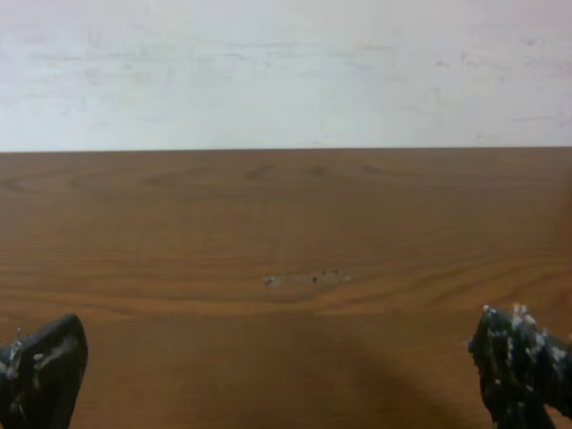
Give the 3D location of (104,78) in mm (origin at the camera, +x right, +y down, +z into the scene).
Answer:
(-257, -193, 535)

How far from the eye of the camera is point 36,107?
1.797 feet

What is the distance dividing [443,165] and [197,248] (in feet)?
1.290

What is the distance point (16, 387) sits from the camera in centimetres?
6.9

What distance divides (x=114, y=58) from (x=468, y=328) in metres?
0.534

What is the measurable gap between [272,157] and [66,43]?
0.323 metres

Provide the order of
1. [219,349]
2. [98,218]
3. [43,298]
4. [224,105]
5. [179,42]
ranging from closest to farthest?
[219,349] < [43,298] < [98,218] < [179,42] < [224,105]

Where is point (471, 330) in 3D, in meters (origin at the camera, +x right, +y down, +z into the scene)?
(0.150, 0.094, 0.319)

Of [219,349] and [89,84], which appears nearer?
[219,349]

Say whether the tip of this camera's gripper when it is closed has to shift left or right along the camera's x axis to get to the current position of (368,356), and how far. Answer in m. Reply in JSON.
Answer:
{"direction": "right", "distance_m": 0.066}

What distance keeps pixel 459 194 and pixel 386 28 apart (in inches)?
9.69

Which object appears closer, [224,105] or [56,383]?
[56,383]

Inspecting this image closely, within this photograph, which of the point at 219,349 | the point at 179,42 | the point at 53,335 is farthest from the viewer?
the point at 179,42

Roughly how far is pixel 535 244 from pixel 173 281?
1.246 feet

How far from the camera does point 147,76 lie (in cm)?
53.8

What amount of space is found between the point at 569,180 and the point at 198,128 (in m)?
0.540

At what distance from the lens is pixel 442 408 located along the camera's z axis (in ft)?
0.854

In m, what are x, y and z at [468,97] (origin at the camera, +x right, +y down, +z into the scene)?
(0.275, -0.177, 0.589)

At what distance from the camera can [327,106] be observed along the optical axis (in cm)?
58.0

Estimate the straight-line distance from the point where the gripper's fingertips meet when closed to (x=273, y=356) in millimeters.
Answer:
207

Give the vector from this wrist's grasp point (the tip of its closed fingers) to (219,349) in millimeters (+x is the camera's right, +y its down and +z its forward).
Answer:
(-47, 68, 197)

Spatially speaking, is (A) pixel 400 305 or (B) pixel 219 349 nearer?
(B) pixel 219 349

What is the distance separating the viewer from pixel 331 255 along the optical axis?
1.297ft

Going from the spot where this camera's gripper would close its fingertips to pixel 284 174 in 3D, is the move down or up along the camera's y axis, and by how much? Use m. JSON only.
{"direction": "up", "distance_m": 0.090}

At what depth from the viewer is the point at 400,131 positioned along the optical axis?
0.611 meters

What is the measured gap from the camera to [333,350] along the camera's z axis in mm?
295

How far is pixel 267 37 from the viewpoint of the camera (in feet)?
1.717
